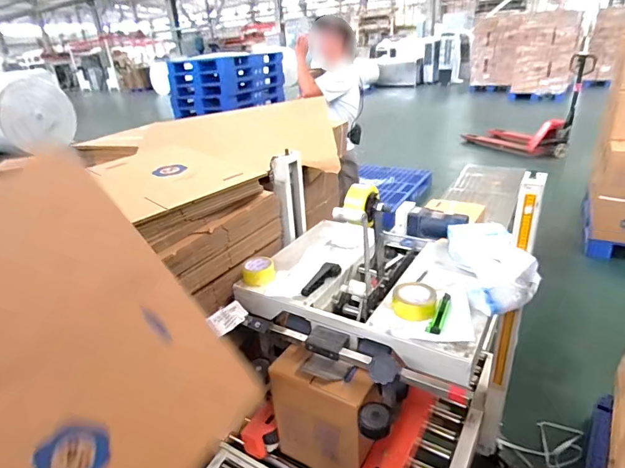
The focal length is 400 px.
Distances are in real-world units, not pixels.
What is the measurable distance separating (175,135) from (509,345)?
4.241ft

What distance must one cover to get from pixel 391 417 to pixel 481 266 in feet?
1.58

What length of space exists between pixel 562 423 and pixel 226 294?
162.3cm

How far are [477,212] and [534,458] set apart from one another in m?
1.09

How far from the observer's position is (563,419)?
181.7 centimetres

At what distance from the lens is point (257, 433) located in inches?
45.89

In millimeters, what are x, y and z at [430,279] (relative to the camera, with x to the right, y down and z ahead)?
(338, 131, 1152)

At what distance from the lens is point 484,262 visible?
1.13m

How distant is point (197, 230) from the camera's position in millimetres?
1069

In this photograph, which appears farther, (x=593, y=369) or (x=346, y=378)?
(x=593, y=369)

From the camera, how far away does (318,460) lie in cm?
111.5

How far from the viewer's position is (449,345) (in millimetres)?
915

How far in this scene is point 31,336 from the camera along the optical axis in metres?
0.58

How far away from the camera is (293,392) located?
1047 mm

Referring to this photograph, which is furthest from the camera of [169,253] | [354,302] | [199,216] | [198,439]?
[354,302]

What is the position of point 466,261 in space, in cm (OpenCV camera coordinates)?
(45.3, 8.2, 118.3)

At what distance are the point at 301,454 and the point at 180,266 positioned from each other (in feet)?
2.08

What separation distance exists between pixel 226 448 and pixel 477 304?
817 millimetres

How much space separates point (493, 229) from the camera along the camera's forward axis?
123.2cm

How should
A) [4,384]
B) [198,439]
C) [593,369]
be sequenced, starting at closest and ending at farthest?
[4,384] → [198,439] → [593,369]

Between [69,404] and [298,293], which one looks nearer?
[69,404]

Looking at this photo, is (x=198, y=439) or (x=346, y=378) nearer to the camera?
(x=198, y=439)

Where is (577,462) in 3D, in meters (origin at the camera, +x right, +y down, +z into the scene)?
(1.033, 0.891, 1.564)
